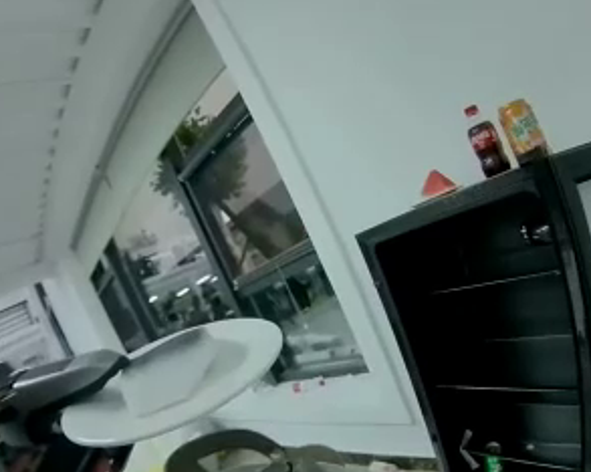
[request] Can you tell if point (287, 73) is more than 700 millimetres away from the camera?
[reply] Yep
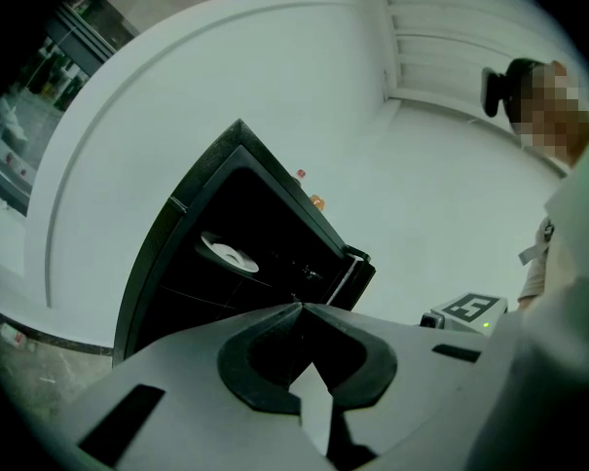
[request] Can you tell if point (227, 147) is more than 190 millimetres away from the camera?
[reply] Nope
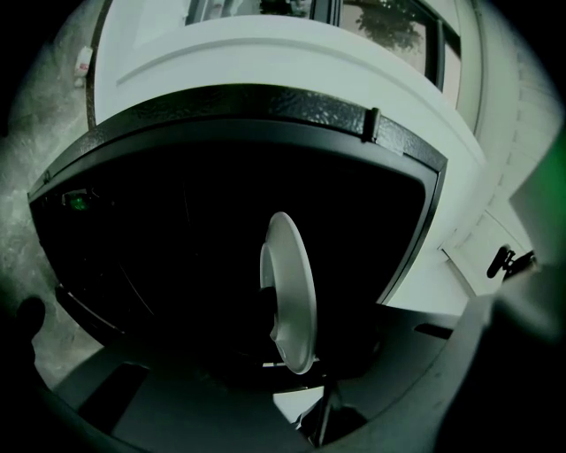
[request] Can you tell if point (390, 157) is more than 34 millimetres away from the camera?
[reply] Yep
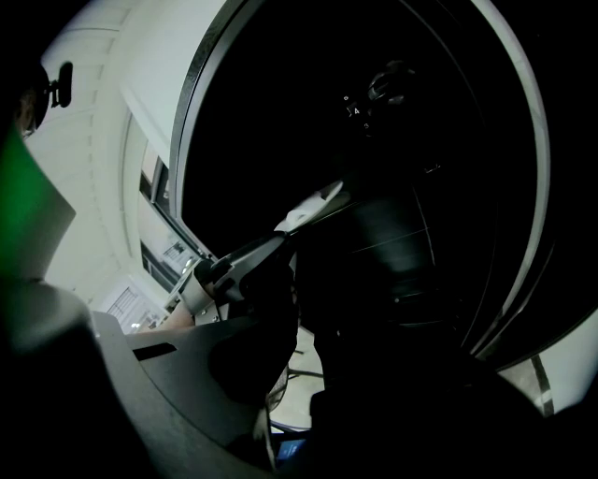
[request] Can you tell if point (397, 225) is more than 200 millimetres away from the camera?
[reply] Yep
